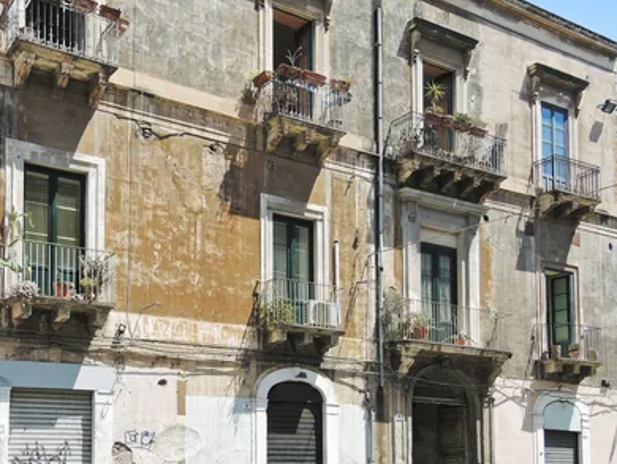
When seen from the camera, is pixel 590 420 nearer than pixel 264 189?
No

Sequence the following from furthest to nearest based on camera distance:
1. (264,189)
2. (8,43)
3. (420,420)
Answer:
1. (420,420)
2. (264,189)
3. (8,43)

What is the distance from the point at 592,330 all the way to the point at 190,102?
491 inches

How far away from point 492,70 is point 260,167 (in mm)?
7577

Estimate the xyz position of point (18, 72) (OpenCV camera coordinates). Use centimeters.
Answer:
(-462, -254, 1668)

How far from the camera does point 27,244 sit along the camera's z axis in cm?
1662

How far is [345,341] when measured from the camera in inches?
824

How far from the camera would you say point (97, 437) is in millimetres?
17062

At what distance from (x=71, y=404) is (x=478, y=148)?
432 inches

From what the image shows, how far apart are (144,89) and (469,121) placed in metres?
7.83

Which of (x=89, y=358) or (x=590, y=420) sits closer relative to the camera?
(x=89, y=358)

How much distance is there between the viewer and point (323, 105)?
20.7 meters

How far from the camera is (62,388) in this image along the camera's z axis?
16760 mm

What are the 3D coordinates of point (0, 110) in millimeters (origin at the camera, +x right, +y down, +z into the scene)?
(-4889, -1937, 16651)

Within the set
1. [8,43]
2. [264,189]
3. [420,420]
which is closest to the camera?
[8,43]

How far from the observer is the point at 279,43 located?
21643 millimetres

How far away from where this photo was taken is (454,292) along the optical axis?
77.0ft

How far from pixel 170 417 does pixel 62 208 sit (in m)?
4.01

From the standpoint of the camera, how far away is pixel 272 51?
68.9 feet

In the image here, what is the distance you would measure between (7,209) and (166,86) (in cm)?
397

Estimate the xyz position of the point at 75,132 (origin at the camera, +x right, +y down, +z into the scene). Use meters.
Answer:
(-3.87, -1.65, 17.45)

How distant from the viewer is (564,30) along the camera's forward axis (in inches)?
1066

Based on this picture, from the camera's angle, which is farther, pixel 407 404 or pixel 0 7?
pixel 407 404
